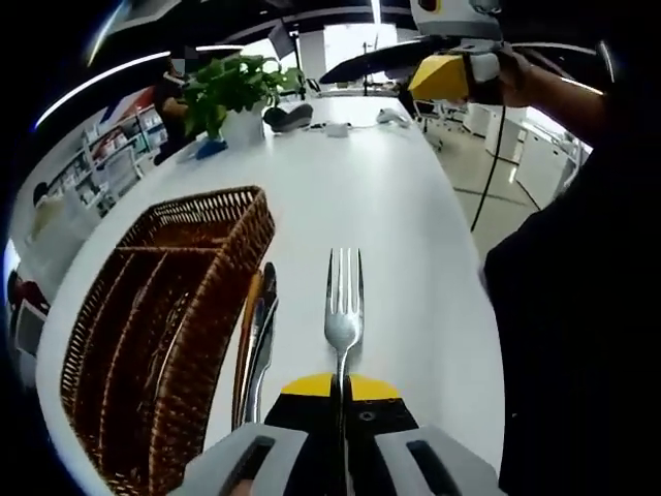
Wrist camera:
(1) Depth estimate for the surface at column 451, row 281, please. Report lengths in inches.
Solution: It's roughly 7.3 in from the lens.
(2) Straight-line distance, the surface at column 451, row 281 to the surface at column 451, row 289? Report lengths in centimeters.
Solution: Around 1.0 cm.
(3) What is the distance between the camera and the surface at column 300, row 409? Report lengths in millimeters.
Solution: That's 72 mm.
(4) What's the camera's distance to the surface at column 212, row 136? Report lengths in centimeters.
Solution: Somewhere near 47.2 cm.
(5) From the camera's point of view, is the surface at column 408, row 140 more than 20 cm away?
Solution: Yes
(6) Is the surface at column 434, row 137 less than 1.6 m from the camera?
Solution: No
